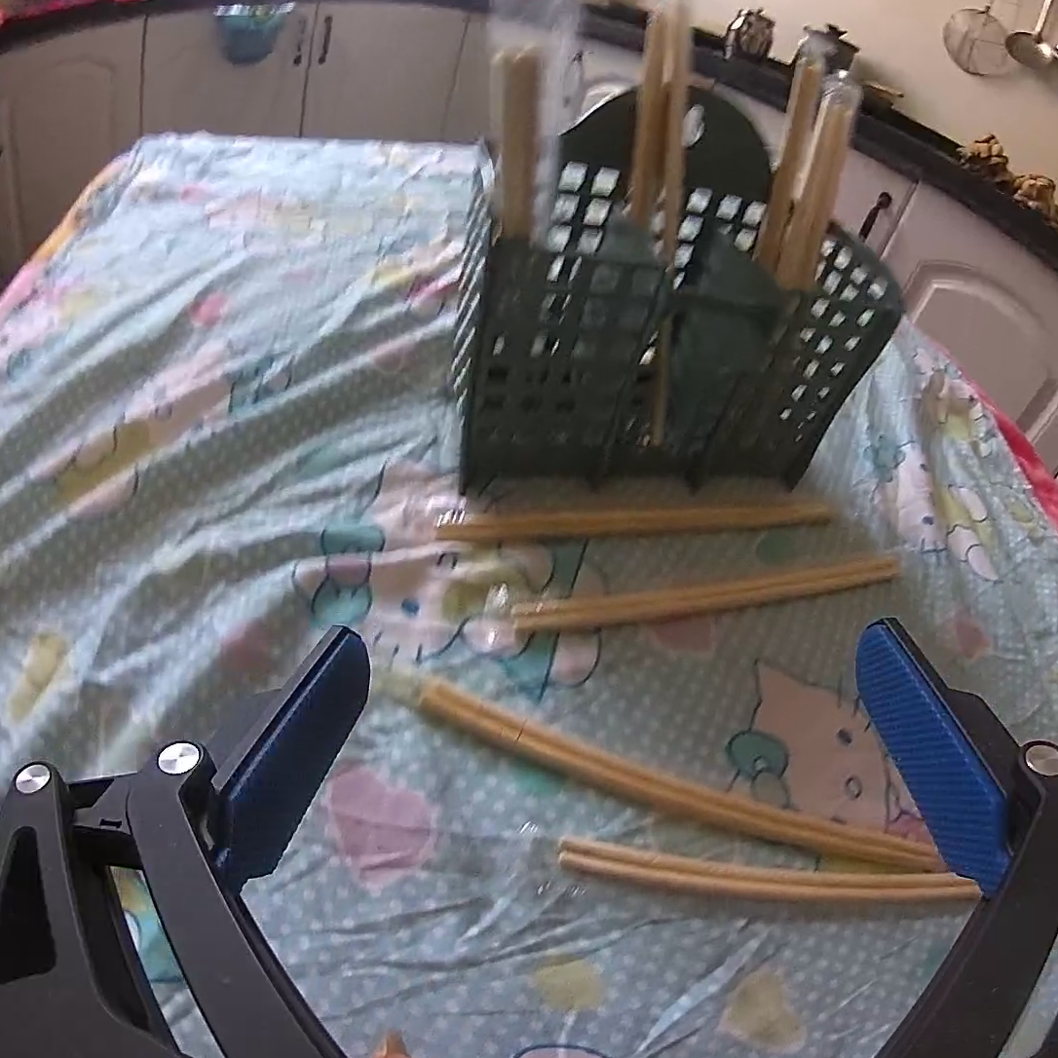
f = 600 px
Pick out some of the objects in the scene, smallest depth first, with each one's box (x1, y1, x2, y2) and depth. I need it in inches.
wooden chopsticks: [495, 47, 542, 239]; 4.4 in
wooden chopsticks: [558, 837, 980, 905]; 5.9 in
wooden chopsticks: [416, 678, 944, 872]; 6.7 in
wooden chopsticks: [510, 556, 899, 636]; 8.3 in
dark green plastic basket: [451, 91, 902, 488]; 8.4 in
wooden chopsticks: [627, 15, 666, 229]; 8.6 in
wooden chopsticks: [754, 57, 824, 273]; 8.8 in
wooden chopsticks: [435, 500, 835, 544]; 9.7 in
wooden chopsticks: [775, 85, 858, 289]; 10.3 in
silver pot: [793, 23, 858, 73]; 39.7 in

